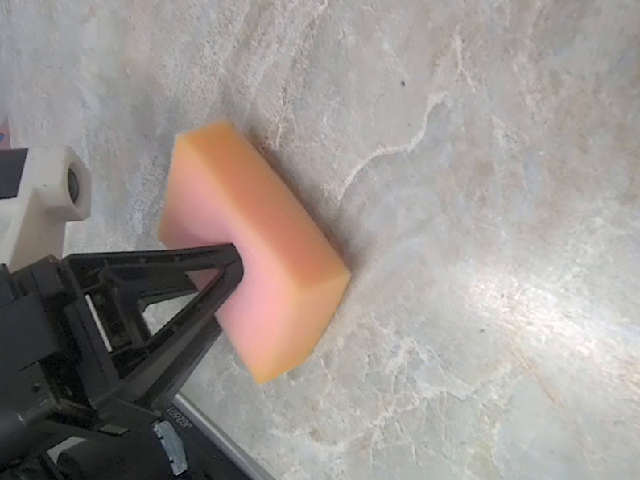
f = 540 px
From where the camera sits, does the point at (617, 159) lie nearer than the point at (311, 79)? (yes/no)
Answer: Yes
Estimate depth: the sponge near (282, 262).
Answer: Roughly 241 mm
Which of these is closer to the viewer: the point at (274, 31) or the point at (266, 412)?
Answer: The point at (274, 31)
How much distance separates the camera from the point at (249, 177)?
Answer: Roughly 261 mm
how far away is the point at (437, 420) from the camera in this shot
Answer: Roughly 232 mm
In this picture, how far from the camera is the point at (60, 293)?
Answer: Roughly 244 mm
